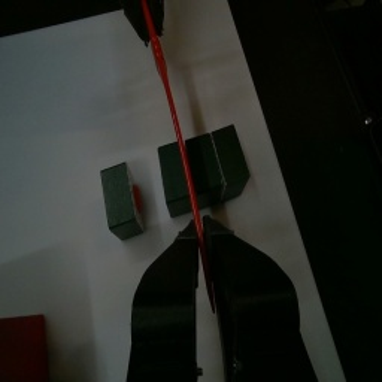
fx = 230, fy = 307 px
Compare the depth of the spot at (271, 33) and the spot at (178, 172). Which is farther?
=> the spot at (271, 33)
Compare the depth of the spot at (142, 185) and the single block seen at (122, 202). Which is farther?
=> the spot at (142, 185)
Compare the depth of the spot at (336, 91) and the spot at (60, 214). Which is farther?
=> the spot at (336, 91)
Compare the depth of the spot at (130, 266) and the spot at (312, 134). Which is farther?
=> the spot at (312, 134)
